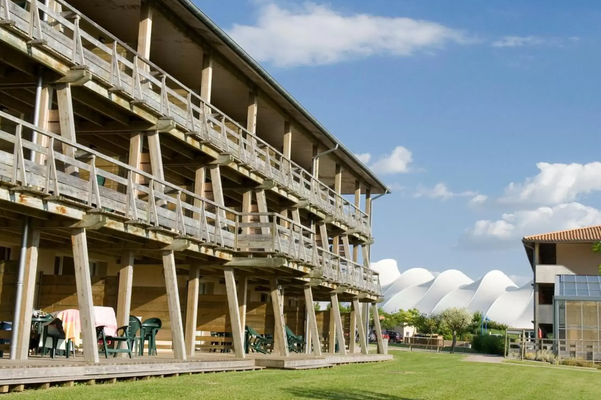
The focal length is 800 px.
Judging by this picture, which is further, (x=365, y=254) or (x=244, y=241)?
(x=365, y=254)

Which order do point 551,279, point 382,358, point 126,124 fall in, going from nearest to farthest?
point 126,124
point 382,358
point 551,279

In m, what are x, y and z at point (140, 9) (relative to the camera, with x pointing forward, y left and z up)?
(19.64, 3.88, 4.63)

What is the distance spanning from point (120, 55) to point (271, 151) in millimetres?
15354

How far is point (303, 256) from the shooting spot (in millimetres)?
24079

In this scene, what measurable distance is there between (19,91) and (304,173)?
18.9 m

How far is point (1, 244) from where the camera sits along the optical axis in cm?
2042

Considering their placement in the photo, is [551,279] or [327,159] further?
[551,279]

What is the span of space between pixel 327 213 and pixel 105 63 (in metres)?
16.7

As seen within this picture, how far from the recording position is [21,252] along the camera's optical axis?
14.5 meters

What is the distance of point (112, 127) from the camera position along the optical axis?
774 inches

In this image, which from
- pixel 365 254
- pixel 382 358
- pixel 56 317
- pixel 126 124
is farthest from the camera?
pixel 365 254

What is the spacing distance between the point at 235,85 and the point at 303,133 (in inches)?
240

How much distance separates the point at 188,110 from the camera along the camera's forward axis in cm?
2076

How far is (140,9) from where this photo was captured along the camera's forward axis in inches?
781

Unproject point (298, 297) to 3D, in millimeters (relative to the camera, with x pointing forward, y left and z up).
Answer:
(37260, 108, -4516)

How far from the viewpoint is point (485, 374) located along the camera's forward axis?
25892 millimetres

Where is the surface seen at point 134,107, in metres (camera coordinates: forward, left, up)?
(18.36, 3.77, 2.09)

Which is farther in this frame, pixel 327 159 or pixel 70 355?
pixel 327 159

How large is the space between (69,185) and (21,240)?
130 cm

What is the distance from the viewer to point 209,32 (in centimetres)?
2147

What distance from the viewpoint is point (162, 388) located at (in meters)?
13.3

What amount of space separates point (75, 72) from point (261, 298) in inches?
913
